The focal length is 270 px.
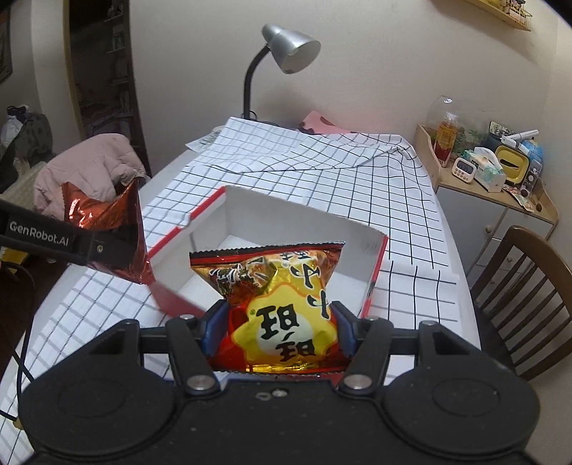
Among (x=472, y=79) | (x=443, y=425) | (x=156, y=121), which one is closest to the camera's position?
(x=443, y=425)

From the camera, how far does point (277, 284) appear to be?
0.123m

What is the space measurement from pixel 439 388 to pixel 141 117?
1.457m

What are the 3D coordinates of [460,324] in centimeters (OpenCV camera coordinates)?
(30.8, 13.8, 36.7)

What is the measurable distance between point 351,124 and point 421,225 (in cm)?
58.4

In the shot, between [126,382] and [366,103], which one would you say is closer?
[126,382]

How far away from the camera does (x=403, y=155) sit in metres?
0.741

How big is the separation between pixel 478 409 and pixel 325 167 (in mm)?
747

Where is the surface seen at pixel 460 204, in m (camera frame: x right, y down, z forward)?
(0.561, -0.124, 0.692)

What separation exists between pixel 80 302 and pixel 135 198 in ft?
1.163

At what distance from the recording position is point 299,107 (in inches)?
37.60

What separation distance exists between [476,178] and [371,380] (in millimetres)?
933

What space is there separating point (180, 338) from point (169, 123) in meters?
1.289

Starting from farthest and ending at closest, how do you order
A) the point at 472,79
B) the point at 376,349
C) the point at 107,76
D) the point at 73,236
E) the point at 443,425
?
the point at 107,76 > the point at 472,79 > the point at 73,236 > the point at 376,349 > the point at 443,425

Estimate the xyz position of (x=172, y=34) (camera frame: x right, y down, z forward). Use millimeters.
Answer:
(-460, -888, 797)

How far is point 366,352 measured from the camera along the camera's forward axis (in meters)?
0.071

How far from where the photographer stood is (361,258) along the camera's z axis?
41.0 centimetres

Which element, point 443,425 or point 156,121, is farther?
point 156,121

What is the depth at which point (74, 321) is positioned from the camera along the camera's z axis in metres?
0.342

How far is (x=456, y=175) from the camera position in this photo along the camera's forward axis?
27.63 inches

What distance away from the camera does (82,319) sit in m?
0.347

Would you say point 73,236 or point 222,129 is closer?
point 73,236

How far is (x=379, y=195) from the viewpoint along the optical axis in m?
0.642
